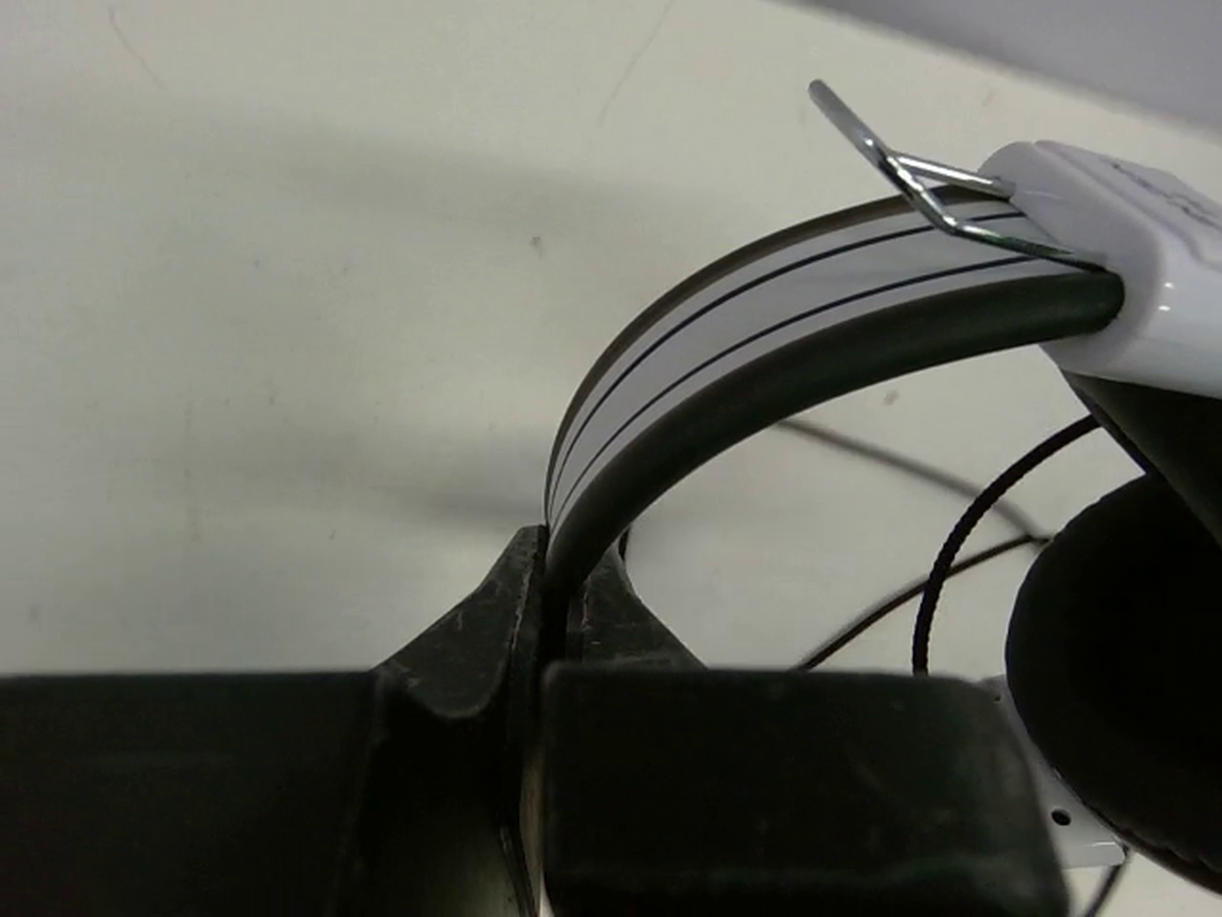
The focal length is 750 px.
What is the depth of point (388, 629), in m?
0.325
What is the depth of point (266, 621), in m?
0.312
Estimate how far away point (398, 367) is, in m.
0.339
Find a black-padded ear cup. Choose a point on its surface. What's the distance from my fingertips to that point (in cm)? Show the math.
Where the fingertips would meet: at (569, 550), depth ≈ 14.9 cm
Black-padded ear cup: at (1114, 644), depth ≈ 17.0 cm
Ahead = object depth - fingertip depth = 17.0 - 14.9 = 2.1 cm
Right of the fingertips ≈ 12.4 cm
Down from the fingertips ≈ 2.4 cm
Total distance = √(ahead² + right² + down²) = √(2.1² + 12.4² + 2.4²) = 12.8 cm
